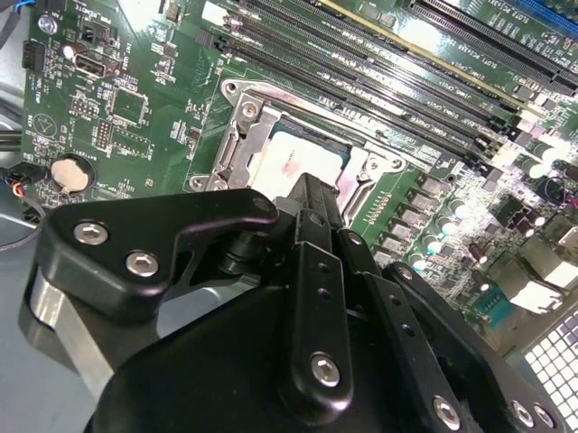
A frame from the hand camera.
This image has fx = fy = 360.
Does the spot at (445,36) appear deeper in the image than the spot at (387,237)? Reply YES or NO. NO
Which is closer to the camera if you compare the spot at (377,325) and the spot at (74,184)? The spot at (377,325)
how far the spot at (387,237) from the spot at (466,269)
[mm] 62 mm
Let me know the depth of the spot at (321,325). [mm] 75 mm
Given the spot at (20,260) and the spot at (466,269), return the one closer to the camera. The spot at (20,260)
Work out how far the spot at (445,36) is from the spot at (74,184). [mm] 206 mm
